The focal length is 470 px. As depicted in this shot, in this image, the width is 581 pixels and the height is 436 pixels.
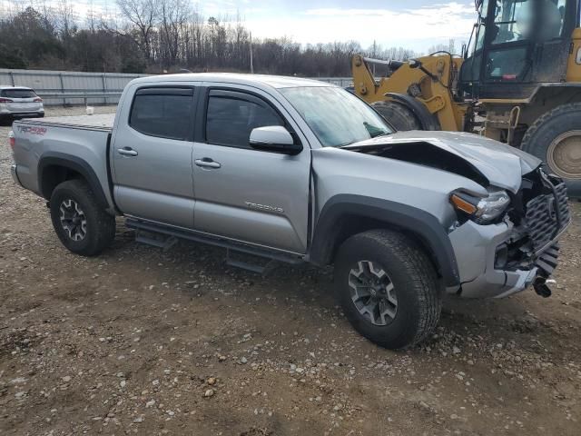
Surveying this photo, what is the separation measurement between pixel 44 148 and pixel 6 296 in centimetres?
171

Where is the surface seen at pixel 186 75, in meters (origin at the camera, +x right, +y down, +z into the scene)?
(-0.99, -1.35, 4.49)

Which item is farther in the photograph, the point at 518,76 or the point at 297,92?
the point at 518,76

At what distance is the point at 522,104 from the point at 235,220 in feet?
20.2

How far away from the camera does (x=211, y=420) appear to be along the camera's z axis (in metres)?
2.85

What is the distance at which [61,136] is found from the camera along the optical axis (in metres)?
5.13

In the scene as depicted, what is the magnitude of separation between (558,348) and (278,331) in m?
2.11

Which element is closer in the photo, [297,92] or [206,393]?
[206,393]

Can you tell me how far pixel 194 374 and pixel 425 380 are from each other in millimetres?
1568

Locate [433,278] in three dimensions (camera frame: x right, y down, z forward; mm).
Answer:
(1001, 423, 3312)

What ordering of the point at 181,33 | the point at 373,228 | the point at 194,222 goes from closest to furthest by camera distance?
the point at 373,228
the point at 194,222
the point at 181,33

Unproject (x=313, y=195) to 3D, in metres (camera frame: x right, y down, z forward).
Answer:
(0.18, -0.17, 3.59)

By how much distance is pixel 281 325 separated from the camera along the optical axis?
153 inches

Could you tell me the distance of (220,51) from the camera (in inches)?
2422

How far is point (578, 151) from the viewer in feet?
24.0

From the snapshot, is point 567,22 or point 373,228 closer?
point 373,228

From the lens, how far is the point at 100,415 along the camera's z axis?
2.89 m

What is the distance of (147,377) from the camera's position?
3.23 meters

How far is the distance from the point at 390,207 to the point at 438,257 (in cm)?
46

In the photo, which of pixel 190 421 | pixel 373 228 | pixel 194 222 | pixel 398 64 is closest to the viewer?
pixel 190 421

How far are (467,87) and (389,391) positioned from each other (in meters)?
7.30

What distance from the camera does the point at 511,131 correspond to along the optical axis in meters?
8.12

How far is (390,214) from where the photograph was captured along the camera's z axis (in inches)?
128
